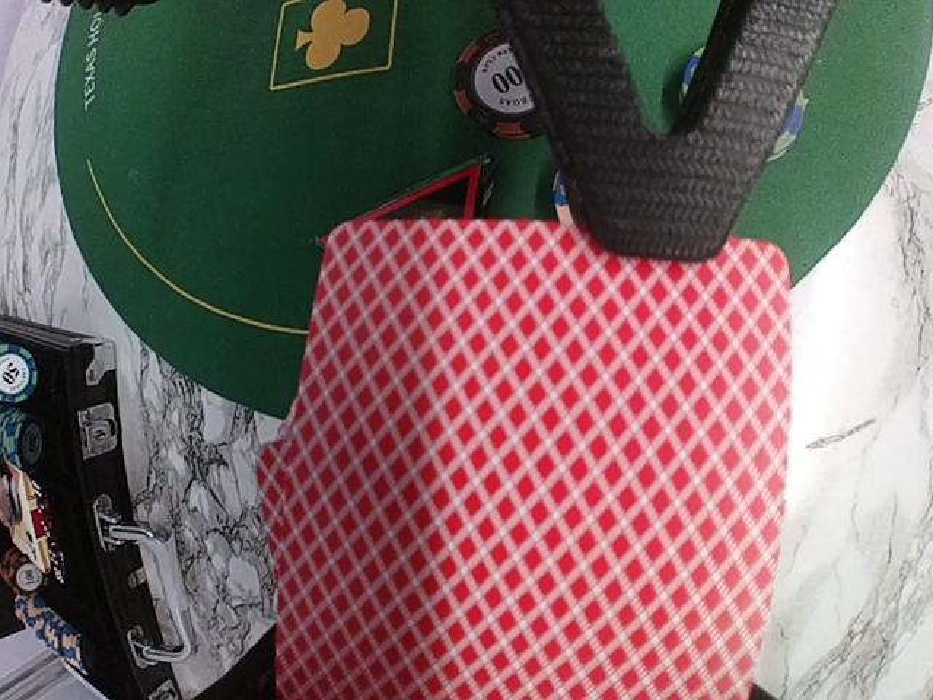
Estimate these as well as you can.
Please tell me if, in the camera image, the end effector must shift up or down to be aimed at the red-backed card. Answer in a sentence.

Judging by the wrist camera, the tool tip reaches alignment with the red-backed card by moving up.

